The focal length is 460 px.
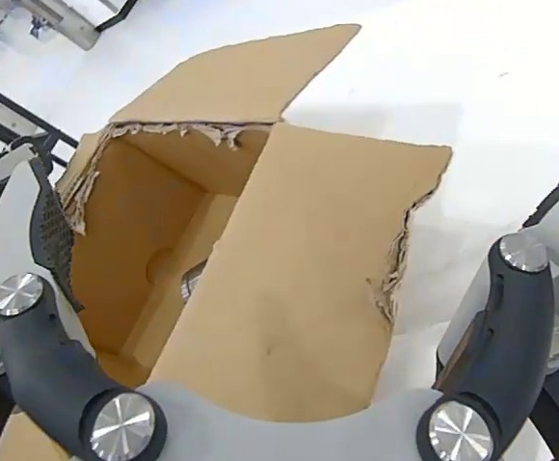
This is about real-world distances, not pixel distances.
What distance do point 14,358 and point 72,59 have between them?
5593 mm

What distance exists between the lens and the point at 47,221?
0.105 m

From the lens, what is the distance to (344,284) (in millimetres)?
240

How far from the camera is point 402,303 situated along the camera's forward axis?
379 millimetres

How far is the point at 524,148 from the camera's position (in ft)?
1.155

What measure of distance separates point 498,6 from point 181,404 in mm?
486

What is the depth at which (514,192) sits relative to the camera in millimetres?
346

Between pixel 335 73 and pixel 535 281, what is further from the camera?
pixel 335 73

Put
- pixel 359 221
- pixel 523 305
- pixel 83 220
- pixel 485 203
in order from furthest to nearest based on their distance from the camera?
1. pixel 83 220
2. pixel 485 203
3. pixel 359 221
4. pixel 523 305

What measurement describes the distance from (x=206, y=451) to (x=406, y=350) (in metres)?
0.319

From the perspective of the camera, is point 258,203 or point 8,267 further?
point 258,203

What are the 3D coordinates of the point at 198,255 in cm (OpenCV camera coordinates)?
(-10.4, 2.9, 57.6)

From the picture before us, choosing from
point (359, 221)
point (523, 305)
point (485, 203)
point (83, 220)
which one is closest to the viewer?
point (523, 305)

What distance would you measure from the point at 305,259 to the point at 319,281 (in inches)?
0.57

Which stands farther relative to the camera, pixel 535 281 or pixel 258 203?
pixel 258 203

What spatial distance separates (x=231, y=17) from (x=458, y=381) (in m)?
2.963

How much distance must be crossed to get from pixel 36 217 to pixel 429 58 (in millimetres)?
450

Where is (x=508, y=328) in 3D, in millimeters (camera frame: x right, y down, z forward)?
(35, 16, 77)

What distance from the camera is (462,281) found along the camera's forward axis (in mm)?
351

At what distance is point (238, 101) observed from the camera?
1.188 ft

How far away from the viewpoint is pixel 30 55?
473.0 centimetres

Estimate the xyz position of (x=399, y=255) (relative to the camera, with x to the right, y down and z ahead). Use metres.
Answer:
(0.054, 0.013, 0.228)

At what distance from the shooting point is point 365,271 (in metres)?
0.235
